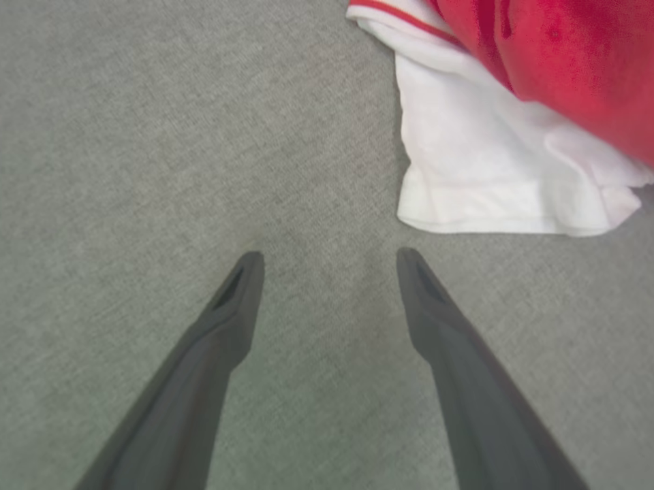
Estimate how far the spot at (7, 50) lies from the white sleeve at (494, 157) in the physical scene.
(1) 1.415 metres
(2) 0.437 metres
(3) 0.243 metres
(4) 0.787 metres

3

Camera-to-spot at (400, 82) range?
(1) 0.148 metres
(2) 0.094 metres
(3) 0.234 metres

1

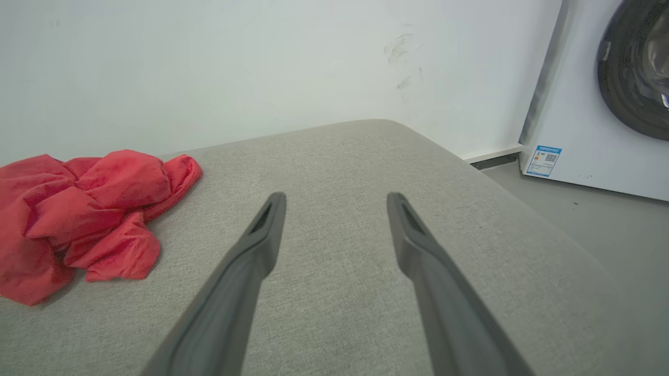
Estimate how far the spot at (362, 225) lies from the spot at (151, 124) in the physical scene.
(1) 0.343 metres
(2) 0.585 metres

2

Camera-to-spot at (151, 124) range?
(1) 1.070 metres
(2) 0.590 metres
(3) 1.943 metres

2

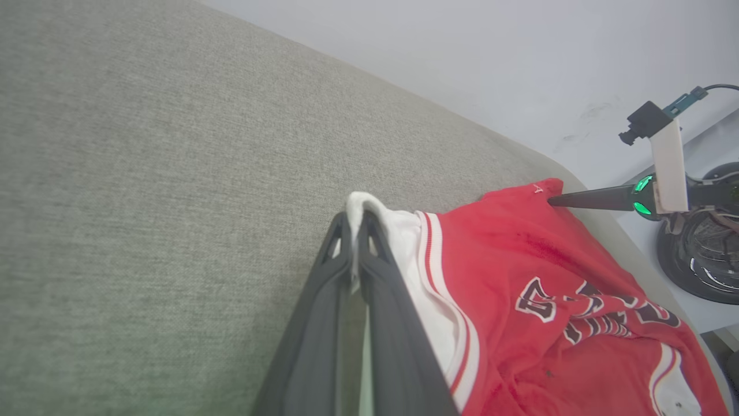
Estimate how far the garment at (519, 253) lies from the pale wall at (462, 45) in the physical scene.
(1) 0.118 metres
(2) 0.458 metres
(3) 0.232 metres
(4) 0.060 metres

2

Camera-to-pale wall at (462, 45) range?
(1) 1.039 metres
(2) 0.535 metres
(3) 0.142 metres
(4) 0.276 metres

2

